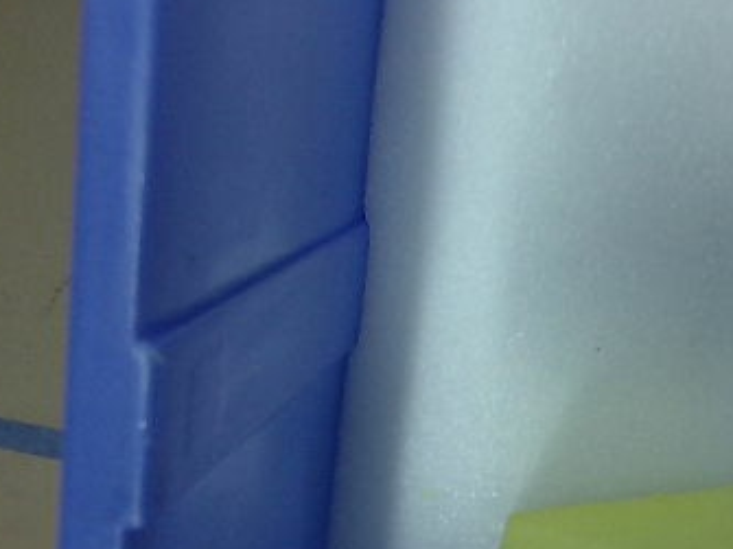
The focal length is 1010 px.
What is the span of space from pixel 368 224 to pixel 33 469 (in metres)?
0.151

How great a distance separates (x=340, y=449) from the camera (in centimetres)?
26.1

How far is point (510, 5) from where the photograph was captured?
0.228 meters

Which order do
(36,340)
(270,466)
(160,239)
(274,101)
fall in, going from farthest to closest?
1. (36,340)
2. (270,466)
3. (274,101)
4. (160,239)

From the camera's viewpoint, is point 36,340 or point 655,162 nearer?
point 655,162

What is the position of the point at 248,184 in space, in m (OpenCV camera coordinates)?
(-0.021, -0.016, 0.189)

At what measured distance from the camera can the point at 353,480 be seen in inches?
10.28

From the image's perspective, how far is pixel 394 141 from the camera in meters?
0.240

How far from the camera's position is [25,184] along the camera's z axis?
1.009 feet

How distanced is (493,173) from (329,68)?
0.047m

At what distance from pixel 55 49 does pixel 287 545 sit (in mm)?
153

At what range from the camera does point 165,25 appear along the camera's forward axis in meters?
0.154

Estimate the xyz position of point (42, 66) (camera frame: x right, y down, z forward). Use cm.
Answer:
(-9.0, -5.8, 29.8)

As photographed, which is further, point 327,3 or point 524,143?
point 524,143

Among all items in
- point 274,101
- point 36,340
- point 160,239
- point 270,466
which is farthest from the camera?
point 36,340

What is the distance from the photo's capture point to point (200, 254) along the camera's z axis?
177 mm

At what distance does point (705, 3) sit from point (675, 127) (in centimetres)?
2.8

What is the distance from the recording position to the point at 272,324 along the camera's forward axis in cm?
20.6

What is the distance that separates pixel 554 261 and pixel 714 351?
0.142 feet

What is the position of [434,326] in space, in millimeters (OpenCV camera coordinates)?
(17, 13, 247)

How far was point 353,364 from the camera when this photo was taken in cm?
25.4

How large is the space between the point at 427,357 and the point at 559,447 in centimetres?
3.9
